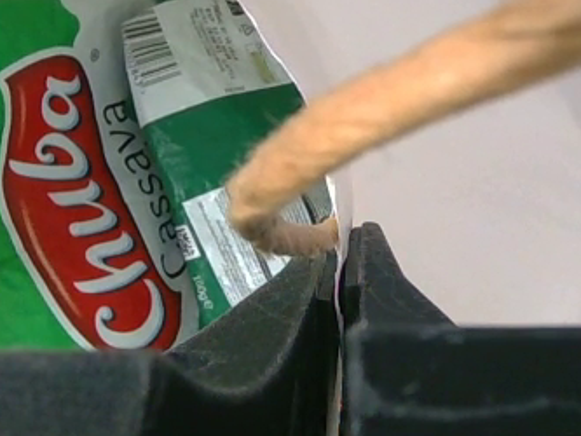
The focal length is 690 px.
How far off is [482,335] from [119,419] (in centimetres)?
1.8

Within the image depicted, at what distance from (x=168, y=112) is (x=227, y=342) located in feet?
0.749

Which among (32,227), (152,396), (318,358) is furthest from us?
(32,227)

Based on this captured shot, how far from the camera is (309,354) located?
0.255 ft

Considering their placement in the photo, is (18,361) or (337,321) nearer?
(18,361)

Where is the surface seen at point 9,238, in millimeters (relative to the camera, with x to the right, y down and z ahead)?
(-106, 7, 278)

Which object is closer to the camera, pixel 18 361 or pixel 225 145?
pixel 18 361

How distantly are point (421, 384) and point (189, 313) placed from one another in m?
0.279

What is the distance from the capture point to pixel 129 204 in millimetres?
304

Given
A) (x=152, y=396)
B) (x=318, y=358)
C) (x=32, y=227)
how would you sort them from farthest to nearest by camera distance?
(x=32, y=227) > (x=318, y=358) > (x=152, y=396)

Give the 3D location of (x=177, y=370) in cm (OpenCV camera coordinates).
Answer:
(-0.5, 0.7, 3.5)

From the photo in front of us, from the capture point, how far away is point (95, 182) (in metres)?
0.298

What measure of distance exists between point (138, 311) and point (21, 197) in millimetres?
64

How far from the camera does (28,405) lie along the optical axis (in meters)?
0.035

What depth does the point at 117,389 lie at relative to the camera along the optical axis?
35 mm

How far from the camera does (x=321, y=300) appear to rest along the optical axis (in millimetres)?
98

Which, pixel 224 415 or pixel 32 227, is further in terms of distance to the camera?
pixel 32 227

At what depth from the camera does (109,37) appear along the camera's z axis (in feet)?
1.010

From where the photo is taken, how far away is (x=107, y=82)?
0.307 metres

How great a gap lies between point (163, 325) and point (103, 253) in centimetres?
3.8

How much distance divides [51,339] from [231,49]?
0.463 feet

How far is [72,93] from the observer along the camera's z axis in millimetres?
299

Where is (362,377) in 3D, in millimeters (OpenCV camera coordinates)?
(3, 8, 34)
